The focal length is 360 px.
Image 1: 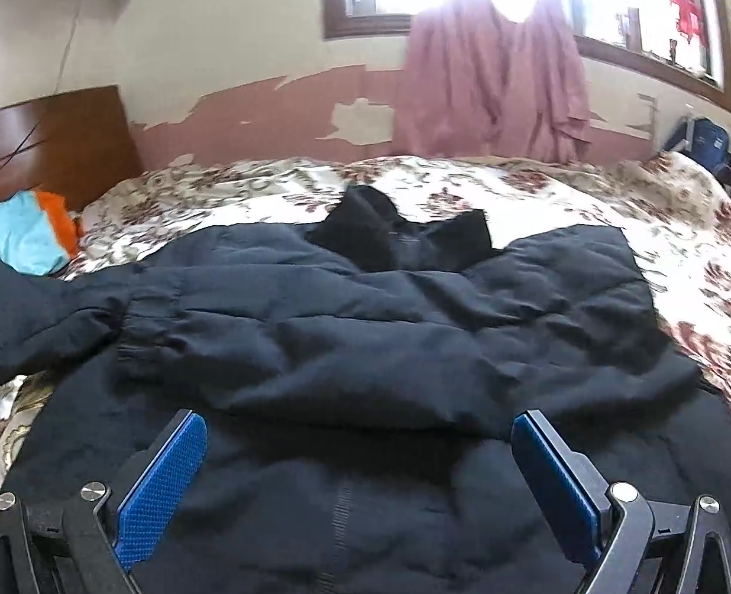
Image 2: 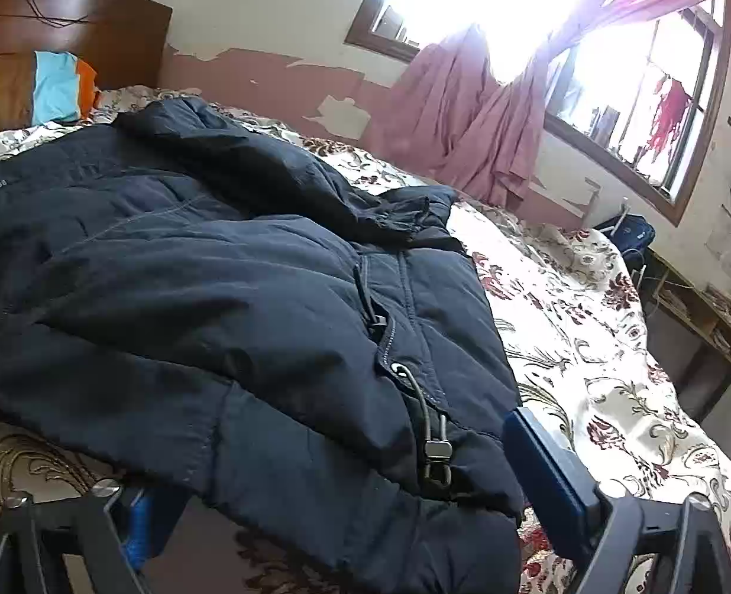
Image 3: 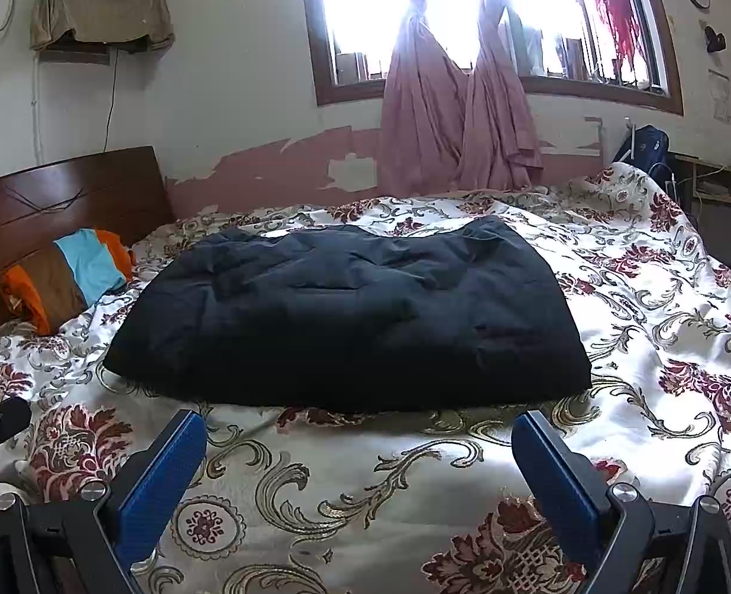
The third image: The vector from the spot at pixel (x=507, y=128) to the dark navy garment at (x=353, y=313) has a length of 1247 millimetres.
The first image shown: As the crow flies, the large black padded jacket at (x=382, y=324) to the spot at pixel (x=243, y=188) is 824 millimetres.
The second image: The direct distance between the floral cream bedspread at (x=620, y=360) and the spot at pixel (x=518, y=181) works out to 1014 millimetres.
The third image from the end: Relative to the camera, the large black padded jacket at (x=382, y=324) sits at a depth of 253 millimetres.
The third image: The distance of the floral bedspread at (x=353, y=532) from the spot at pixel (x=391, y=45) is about 1628 millimetres.
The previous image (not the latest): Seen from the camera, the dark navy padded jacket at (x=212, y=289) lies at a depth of 145 millimetres.
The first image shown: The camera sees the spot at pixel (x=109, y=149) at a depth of 1027 millimetres.
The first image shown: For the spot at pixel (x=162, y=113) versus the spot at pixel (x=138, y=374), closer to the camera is the spot at pixel (x=138, y=374).
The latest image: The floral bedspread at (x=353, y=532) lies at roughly 228 millimetres from the camera.
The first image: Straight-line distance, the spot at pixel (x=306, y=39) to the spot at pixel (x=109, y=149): 817 millimetres.
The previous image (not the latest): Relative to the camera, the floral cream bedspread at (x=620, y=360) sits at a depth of 469 millimetres.
